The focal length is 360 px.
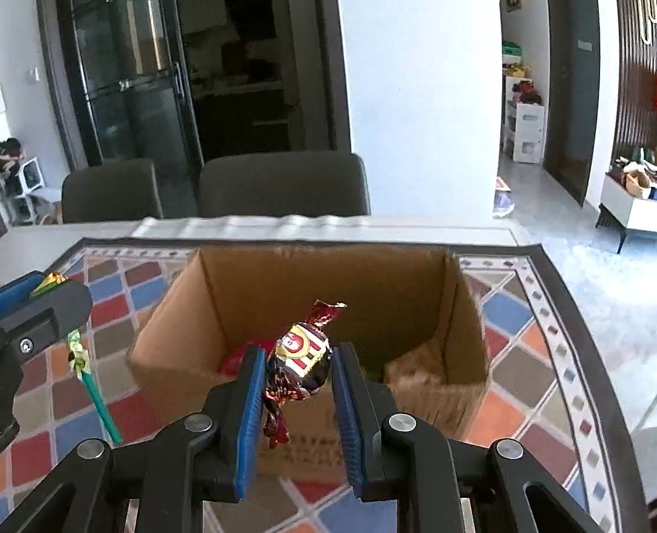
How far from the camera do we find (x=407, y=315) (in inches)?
13.11

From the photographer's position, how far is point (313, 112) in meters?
1.460

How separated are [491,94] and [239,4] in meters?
2.874

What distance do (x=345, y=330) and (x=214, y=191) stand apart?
0.522 m

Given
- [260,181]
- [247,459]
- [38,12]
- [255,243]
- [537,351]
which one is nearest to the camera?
[247,459]

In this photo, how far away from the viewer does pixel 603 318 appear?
1.341 meters

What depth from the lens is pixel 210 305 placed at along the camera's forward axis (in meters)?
0.345

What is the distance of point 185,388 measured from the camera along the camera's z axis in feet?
0.678

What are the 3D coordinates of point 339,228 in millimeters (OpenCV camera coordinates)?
(20, -70, 658)

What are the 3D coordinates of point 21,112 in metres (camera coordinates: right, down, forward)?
(-1.791, -0.912, 1.404)

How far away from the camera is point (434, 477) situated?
60mm

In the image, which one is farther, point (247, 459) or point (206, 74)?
point (206, 74)

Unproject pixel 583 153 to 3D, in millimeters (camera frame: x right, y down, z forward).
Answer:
(2151, -909, 2360)

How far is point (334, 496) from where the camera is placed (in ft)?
0.862

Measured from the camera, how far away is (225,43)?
301.7cm

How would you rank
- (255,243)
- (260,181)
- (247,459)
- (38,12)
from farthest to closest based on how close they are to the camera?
(38,12), (260,181), (255,243), (247,459)

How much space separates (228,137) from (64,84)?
202.3 cm

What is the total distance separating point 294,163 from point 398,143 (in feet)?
2.427

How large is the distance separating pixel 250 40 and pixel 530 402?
3695 millimetres

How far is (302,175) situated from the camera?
716 millimetres

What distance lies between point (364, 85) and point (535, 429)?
123.5 centimetres

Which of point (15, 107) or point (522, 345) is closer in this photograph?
point (522, 345)

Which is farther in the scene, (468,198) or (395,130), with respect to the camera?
(468,198)
